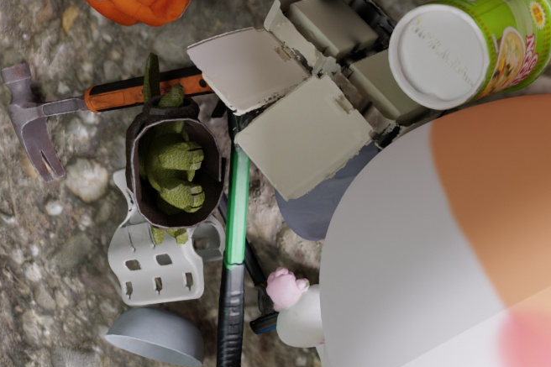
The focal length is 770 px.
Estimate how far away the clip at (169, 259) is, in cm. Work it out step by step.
Edges: (125, 171), (125, 303)
Actual size across the view ≈ 13.8 cm
Apparent size = 303 − 171 = 132 px
Distance = focal length × actual size ÷ apparent size = 770 × 13.8 ÷ 132 = 80.5 cm
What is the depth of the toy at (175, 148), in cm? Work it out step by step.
Edges: (147, 63), (215, 208)
Actual size across the view ≈ 14.0 cm
Apparent size = √((215 − 147)² + (208 − 63)²) = 160 px
Distance = focal length × actual size ÷ apparent size = 770 × 14.0 ÷ 160 = 67.4 cm
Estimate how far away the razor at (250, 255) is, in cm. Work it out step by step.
Edges: (224, 193), (267, 333)
Actual size across the view ≈ 14.4 cm
Apparent size = √((267 − 224)² + (333 − 193)²) = 146 px
Distance = focal length × actual size ÷ apparent size = 770 × 14.4 ÷ 146 = 75.9 cm
